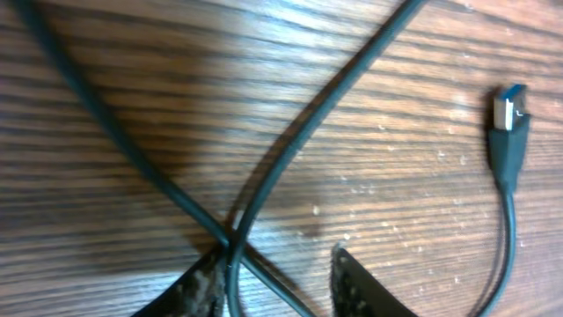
1. In this image, which is closer: point 299,193 or point 140,161?
Point 140,161.
